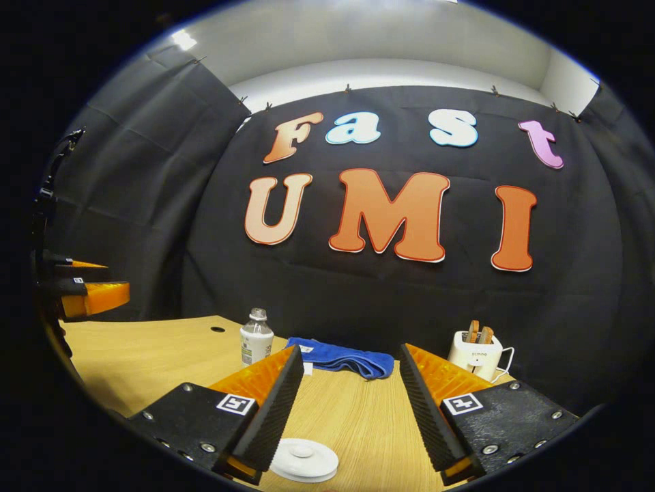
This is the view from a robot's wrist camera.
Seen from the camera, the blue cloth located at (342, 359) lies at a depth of 51.7 cm.
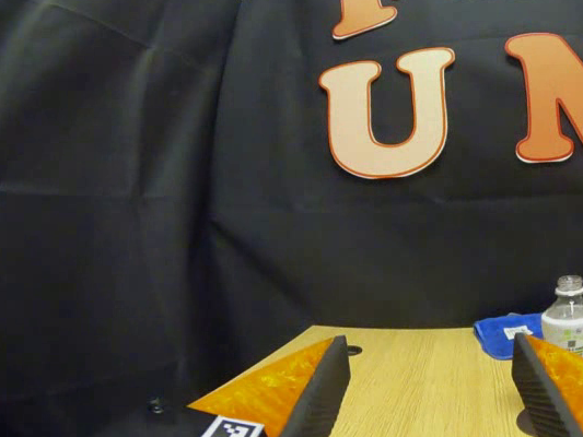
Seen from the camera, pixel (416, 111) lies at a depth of 63.8 cm.
